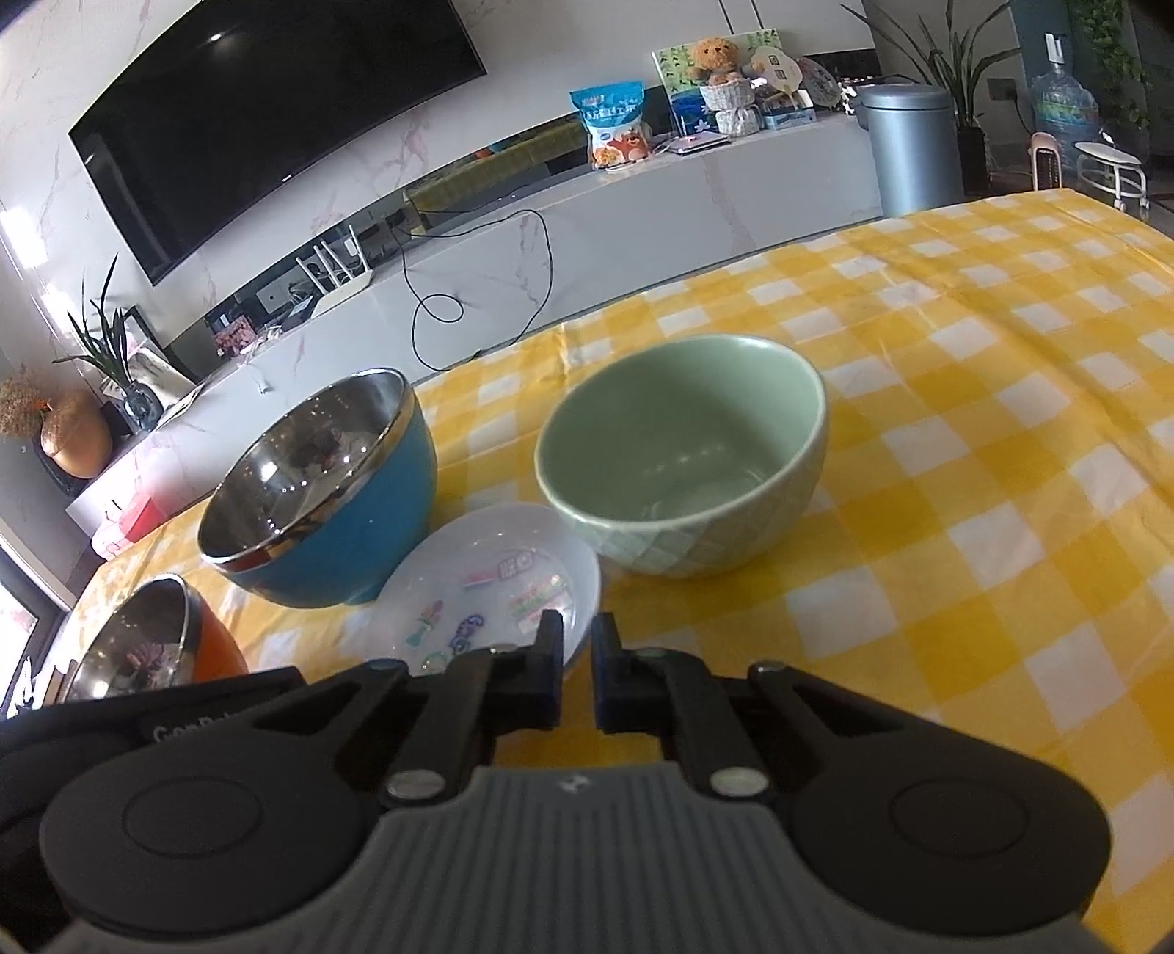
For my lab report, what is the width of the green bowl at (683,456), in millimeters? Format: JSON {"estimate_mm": 90}
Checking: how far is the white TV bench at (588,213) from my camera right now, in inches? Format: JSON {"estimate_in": 48.4}
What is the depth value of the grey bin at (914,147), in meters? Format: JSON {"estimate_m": 0.942}
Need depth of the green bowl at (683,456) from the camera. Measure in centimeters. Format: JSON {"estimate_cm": 21.5}
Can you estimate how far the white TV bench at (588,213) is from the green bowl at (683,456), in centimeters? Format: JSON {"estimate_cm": 121.7}
